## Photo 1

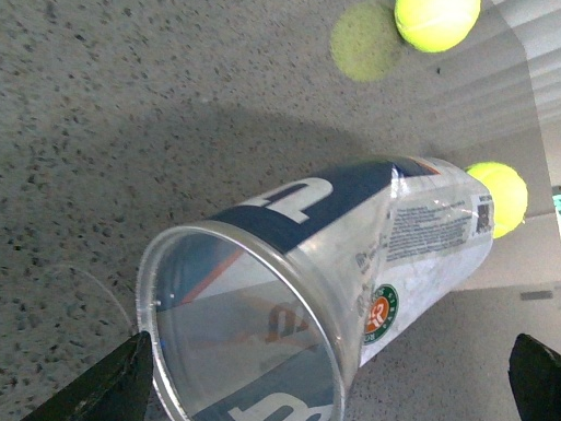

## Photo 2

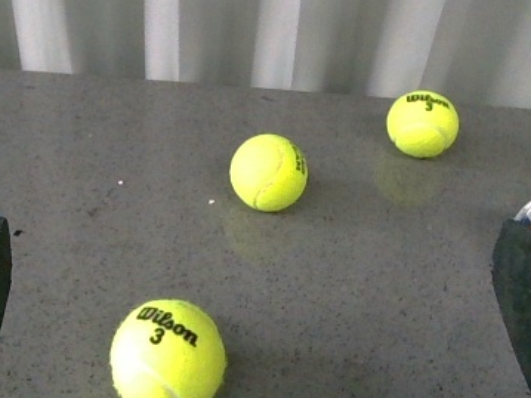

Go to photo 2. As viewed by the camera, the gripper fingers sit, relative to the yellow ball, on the right.
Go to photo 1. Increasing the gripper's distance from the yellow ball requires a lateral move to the left.
